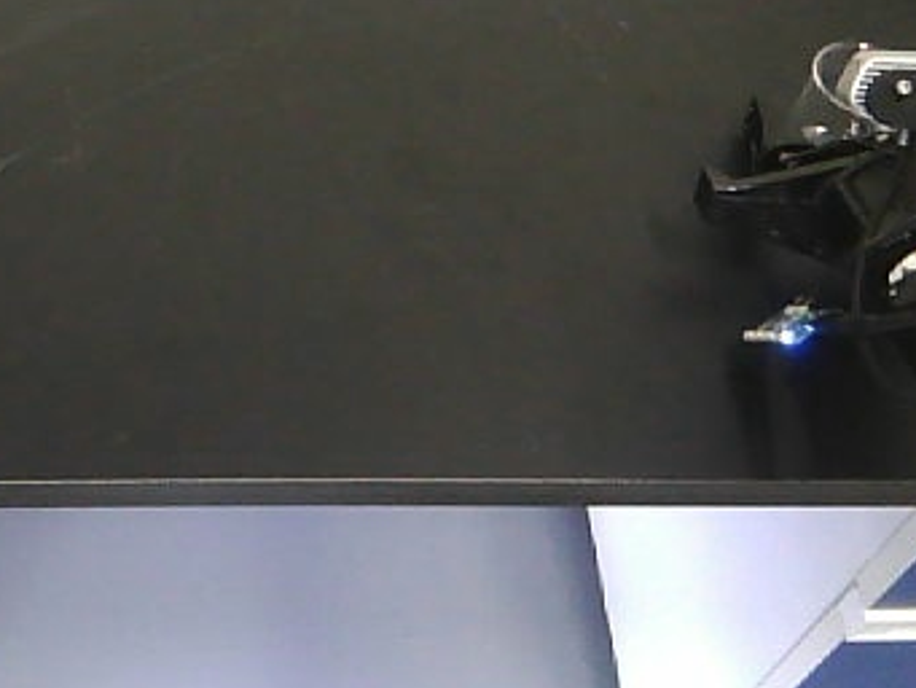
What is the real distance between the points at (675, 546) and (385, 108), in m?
0.57
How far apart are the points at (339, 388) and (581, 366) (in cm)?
10.9
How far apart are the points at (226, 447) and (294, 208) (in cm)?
13.5
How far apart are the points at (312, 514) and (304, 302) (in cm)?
79.6
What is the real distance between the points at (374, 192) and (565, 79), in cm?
12.8
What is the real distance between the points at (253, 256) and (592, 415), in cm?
17.0
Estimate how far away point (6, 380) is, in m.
0.59
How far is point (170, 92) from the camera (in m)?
0.70
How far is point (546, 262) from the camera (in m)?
0.63
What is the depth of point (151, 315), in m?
0.61
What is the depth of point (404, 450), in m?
0.56
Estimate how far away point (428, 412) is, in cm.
57.4
